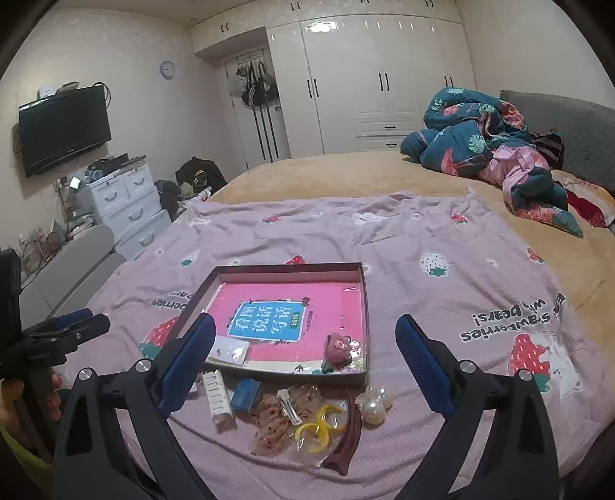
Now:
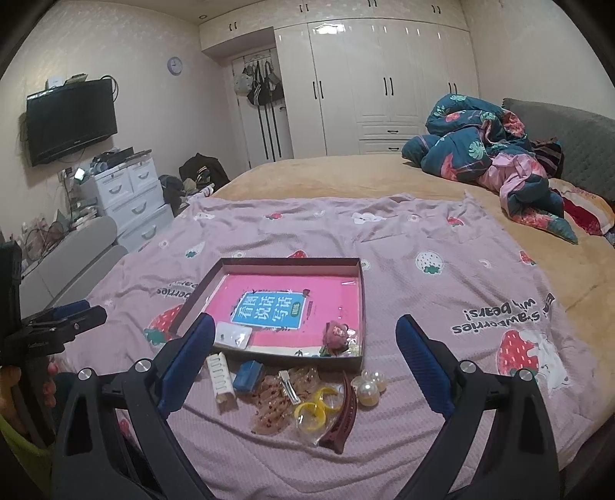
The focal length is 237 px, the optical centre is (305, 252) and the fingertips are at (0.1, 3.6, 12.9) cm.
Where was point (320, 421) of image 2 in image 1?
[323, 442]
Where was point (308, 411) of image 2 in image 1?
[310, 433]
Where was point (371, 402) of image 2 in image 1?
[377, 421]
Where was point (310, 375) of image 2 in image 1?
[311, 393]
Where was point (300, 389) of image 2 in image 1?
[301, 408]
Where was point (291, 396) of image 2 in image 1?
[291, 417]
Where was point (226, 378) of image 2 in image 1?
[223, 397]
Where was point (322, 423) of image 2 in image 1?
[325, 444]
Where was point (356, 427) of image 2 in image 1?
[361, 446]
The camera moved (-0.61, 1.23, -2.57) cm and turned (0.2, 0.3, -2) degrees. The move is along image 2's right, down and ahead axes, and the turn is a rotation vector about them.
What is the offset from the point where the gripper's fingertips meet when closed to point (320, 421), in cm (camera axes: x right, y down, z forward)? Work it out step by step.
In image 1: (323, 442)
Lens distortion: too large to triangulate
Estimated depth ≈ 20.9 cm
Right of the camera ≈ 1.6 cm
Down from the camera ≈ 18.3 cm
From the fingertips = (right, down, depth) − fingertips = (1.6, 18.3, 20.9) − (0.1, 3.6, 12.9) = (1.5, 14.7, 8.0) cm
Is that point where the fingertips would close? no
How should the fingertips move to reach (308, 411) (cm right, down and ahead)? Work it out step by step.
In image 1: (310, 433)
Lens distortion: too large to triangulate
Estimated depth ≈ 22.0 cm
Right of the camera ≈ 0.4 cm
Down from the camera ≈ 17.7 cm
From the fingertips = (right, down, depth) − fingertips = (0.4, 17.7, 22.0) − (0.1, 3.6, 12.9) = (0.3, 14.1, 9.1) cm
Is that point where the fingertips would close? no
